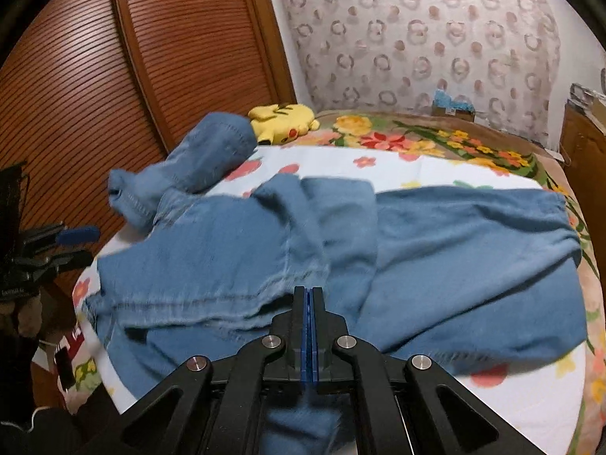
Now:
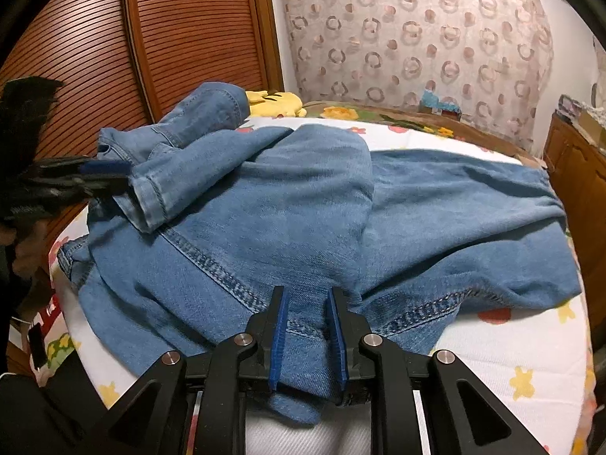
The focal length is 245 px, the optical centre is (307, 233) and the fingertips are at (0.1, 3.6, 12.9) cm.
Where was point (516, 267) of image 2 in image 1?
[518, 323]
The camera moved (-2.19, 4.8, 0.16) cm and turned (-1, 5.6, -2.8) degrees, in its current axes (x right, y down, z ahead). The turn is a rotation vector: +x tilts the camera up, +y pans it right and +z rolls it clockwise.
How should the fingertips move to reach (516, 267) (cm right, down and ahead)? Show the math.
Match in image 1: (518, 323)
Lens distortion: too large to triangulate
Estimated depth ≈ 12.2 cm
Right of the camera ≈ 14.5 cm
Down from the camera ≈ 2.3 cm
From the fingertips = (right, down, depth) - fingertips = (14.5, 2.3, 12.2) - (0.1, 3.6, 12.9) = (14.4, -1.3, -0.7) cm
Would the fingertips close on that exact spot? no
